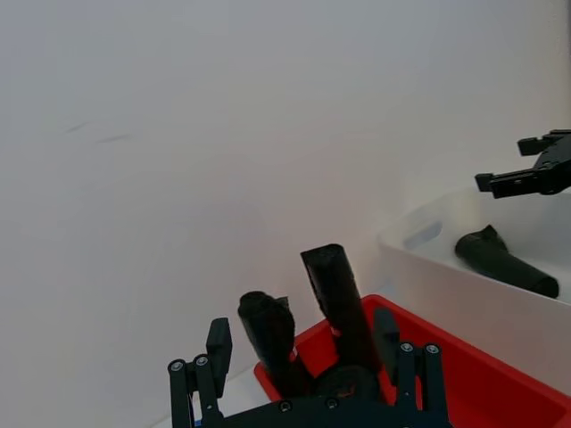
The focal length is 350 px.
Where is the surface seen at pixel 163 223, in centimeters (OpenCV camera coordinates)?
(-14.8, 1.7, 42.2)

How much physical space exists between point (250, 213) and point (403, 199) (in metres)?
0.264

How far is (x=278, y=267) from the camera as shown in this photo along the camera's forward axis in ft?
1.623

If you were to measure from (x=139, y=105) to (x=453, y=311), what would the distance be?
0.421 metres

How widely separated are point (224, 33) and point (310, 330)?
372 millimetres

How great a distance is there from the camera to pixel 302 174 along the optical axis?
0.492 m

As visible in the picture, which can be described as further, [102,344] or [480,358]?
[102,344]

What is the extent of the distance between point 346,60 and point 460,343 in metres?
0.386

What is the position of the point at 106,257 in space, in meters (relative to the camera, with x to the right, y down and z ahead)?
(-0.207, 0.055, 0.400)

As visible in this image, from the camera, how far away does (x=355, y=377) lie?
208 millimetres

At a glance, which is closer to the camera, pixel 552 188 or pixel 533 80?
pixel 552 188

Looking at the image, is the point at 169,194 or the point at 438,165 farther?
the point at 438,165

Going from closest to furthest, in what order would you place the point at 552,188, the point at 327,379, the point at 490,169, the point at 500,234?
the point at 327,379
the point at 552,188
the point at 500,234
the point at 490,169

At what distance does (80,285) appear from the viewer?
0.392m

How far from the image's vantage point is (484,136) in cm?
63.5

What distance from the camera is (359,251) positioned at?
0.552 metres

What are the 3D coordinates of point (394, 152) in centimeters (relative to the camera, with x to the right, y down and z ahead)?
(17.0, -8.8, 55.5)

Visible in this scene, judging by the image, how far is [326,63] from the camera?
19.08 inches

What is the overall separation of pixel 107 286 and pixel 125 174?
0.432ft

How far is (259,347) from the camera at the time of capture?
0.346m

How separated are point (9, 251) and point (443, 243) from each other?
0.569 meters

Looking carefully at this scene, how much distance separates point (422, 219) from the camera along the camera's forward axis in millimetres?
536

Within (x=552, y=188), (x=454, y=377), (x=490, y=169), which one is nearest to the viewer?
(x=552, y=188)
